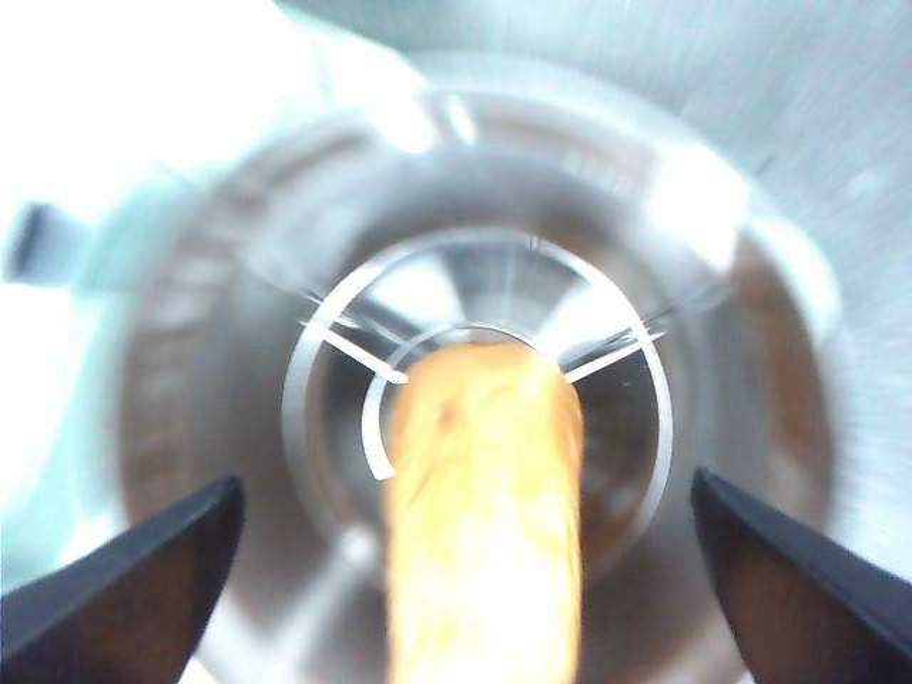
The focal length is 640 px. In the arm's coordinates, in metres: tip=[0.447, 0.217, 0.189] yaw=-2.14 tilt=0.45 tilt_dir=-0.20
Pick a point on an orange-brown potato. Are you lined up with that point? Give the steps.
Orange-brown potato: pixel (485, 515)
Spot straight below the gripper: (481, 483)
Gap right in the picture ≈ 0.002 m
Gap up in the picture ≈ -0.006 m
Picture right, in the arm's axes = (cos(yaw), sin(yaw)) = (cos(-2.14), sin(-2.14)) = (-0.539, -0.842)
Picture up, in the arm's axes = (-sin(yaw), cos(yaw)) = (0.842, -0.539)
Move = gap right × picture right + gap up × picture up = 0.002 × (-0.539, -0.842) + (-0.006) × (0.842, -0.539) = (-0.006, 0.002) m
Target = tip + move = (0.447, 0.217) + (-0.006, 0.002) = (0.441, 0.219) m
Length of the move = √((-0.006)² + 0.002²) = 0.006 m
Lined up (within 0.02 m)? 0.006 < 0.02, so yes
